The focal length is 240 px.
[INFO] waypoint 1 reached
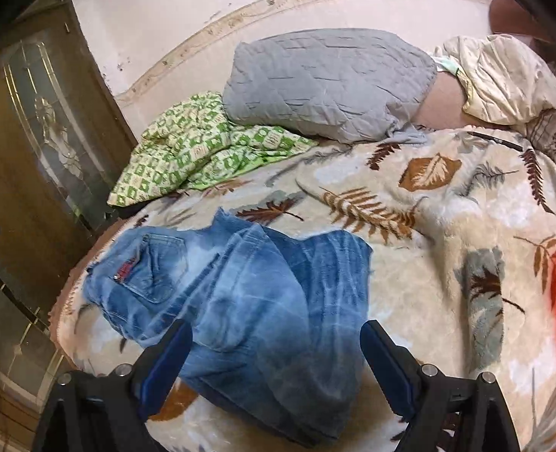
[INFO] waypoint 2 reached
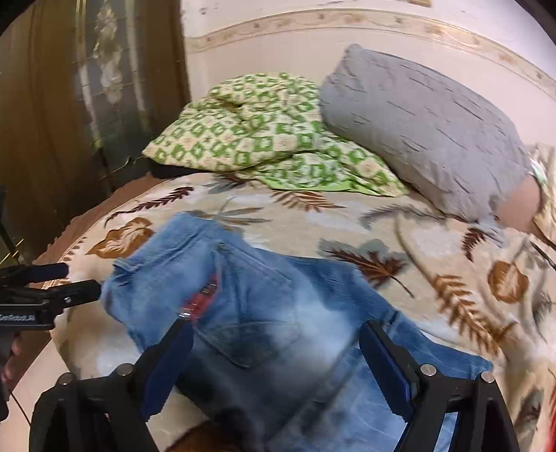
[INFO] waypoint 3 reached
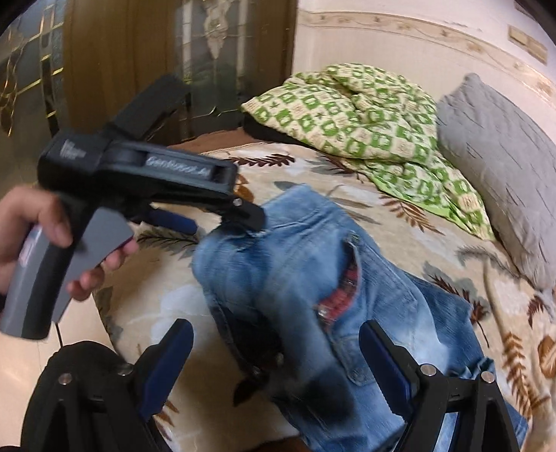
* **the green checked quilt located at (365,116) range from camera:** 48.5 centimetres
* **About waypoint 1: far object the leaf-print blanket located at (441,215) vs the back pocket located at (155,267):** the back pocket
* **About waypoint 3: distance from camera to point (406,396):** 5.4 centimetres
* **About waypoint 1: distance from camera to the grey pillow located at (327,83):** 45.7 centimetres
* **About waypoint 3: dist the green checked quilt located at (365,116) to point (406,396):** 56.0 centimetres
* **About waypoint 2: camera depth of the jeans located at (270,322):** 21.1 centimetres
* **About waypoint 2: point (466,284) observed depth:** 26.7 centimetres
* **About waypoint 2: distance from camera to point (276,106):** 57.2 centimetres
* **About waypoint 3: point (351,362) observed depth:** 13.9 centimetres
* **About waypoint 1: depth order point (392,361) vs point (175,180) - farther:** point (175,180)
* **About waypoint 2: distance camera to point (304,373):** 17.7 centimetres
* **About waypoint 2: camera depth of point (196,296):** 19.6 centimetres
